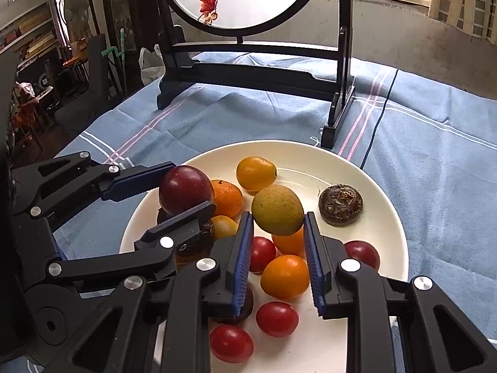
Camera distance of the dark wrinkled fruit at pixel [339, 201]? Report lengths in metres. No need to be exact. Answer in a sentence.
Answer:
The dark wrinkled fruit at pixel [339, 201] appears at a camera distance of 0.22 metres.
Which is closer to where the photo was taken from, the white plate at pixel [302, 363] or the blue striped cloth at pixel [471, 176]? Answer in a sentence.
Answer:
Between the blue striped cloth at pixel [471, 176] and the white plate at pixel [302, 363], the nearer to the camera turns out to be the white plate.
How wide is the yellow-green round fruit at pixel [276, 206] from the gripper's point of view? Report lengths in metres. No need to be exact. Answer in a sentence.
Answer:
The physical width of the yellow-green round fruit at pixel [276, 206] comes out to 0.03 metres.
